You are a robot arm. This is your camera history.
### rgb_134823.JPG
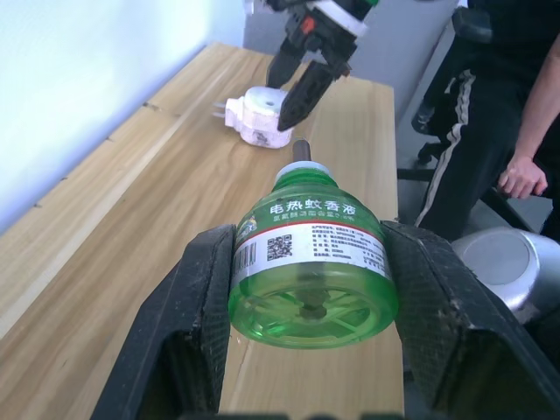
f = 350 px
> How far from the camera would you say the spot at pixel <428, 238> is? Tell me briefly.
About 0.076m from the camera.
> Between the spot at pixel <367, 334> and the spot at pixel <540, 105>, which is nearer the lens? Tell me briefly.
The spot at pixel <367, 334>.
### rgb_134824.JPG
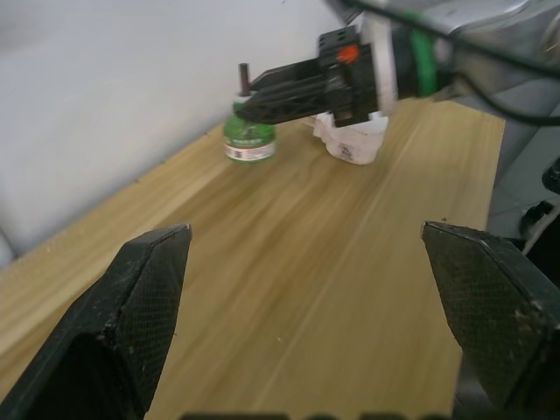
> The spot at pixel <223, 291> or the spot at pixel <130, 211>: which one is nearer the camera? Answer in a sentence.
The spot at pixel <223, 291> is in front.
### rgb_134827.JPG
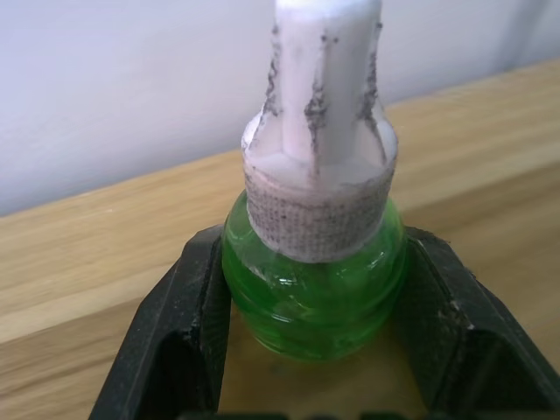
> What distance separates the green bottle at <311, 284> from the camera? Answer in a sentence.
That's 0.063m.
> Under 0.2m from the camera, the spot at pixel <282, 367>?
Yes
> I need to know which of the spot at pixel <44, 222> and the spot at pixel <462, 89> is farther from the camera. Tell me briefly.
The spot at pixel <462, 89>, I'd say.
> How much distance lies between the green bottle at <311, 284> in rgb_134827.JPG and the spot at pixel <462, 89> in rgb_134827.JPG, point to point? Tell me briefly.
Best guess: 0.129m.
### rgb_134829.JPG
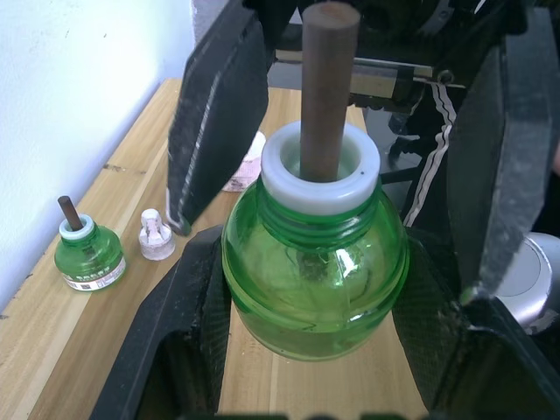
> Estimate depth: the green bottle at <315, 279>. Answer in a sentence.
That's 0.065m.
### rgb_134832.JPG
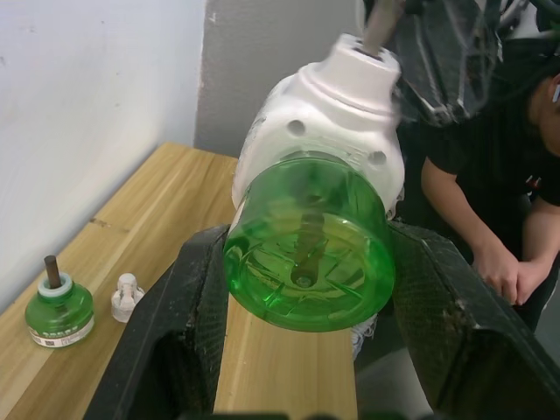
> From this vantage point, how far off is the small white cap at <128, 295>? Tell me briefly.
0.278m.
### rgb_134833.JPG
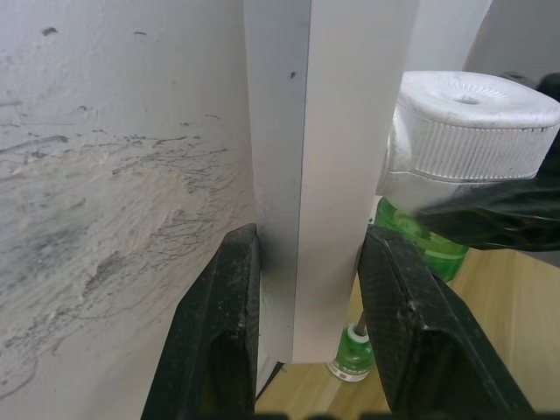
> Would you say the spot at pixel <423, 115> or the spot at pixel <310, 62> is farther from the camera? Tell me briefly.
The spot at pixel <423, 115>, by depth.
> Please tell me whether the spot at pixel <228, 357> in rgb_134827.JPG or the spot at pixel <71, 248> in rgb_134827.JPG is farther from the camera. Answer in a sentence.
The spot at pixel <71, 248> in rgb_134827.JPG, it's more distant.
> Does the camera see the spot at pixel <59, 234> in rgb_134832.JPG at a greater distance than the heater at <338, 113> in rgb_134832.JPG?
Yes
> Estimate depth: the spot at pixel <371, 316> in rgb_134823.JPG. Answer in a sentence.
The spot at pixel <371, 316> in rgb_134823.JPG sits about 0.081m away.
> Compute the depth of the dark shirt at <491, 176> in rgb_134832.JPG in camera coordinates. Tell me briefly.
0.776m or so.
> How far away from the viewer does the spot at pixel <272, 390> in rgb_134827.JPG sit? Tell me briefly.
0.079m, roughly.
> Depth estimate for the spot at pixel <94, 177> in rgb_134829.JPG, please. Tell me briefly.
Approximately 0.344m.
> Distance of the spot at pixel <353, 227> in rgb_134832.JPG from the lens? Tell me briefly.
About 0.075m.
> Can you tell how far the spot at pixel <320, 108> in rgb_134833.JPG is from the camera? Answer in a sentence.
It's roughly 0.067m from the lens.
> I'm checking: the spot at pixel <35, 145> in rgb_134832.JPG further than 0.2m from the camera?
Yes
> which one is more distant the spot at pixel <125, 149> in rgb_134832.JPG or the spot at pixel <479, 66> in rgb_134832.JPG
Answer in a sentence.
It would be the spot at pixel <125, 149> in rgb_134832.JPG.
